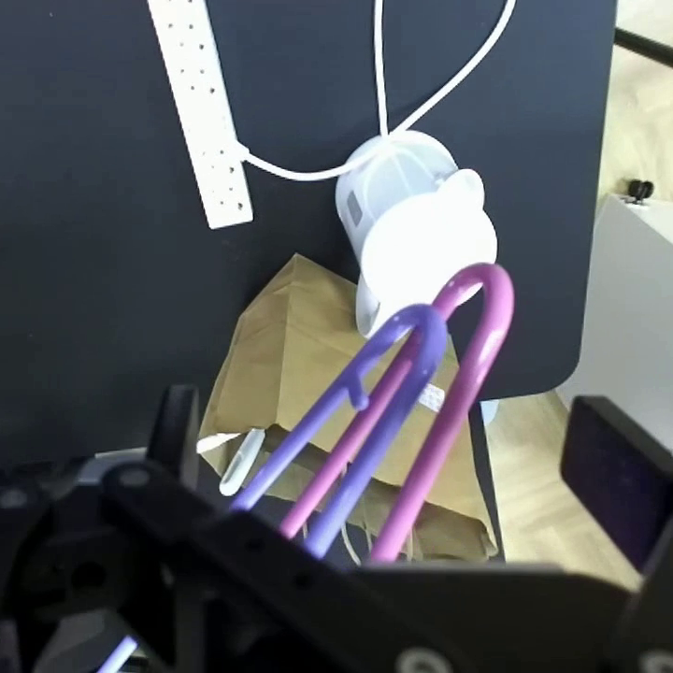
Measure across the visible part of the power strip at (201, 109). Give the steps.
Actual size ~ 5.4 cm
Endpoints: (179, 115), (228, 103)
Apparent size = sqrt((228 - 179)**2 + (115 - 103)**2) = 50 px
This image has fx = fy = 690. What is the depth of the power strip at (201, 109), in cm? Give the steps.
Distance from the camera = focal length * actual size / apparent size = 690 * 5.4 / 50 = 74.5 cm
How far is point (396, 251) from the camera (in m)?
0.62
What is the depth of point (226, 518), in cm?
9.6
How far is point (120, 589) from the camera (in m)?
0.12
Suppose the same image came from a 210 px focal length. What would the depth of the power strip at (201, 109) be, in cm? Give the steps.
Distance from the camera = focal length * actual size / apparent size = 210 * 5.4 / 50 = 22.7 cm
